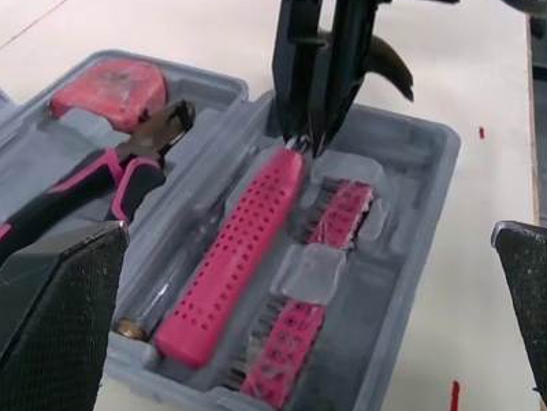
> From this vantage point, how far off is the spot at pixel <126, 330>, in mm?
216 mm.
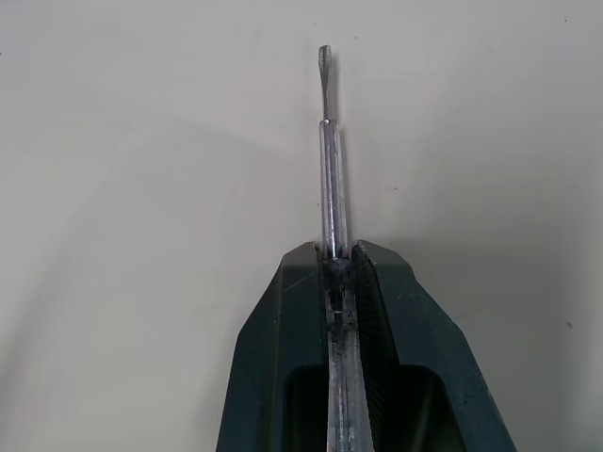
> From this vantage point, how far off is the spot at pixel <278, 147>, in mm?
105 mm.
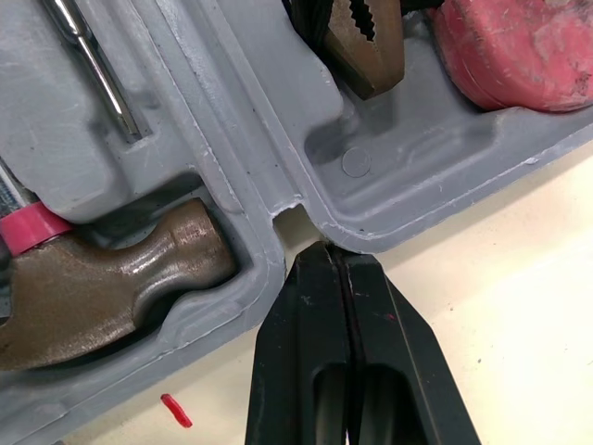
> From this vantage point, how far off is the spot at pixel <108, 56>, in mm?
84 mm.
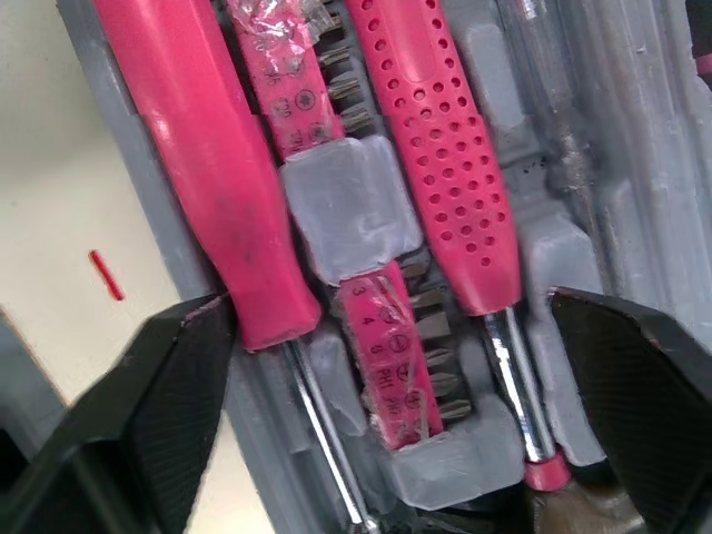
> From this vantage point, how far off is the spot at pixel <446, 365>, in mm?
114 mm.
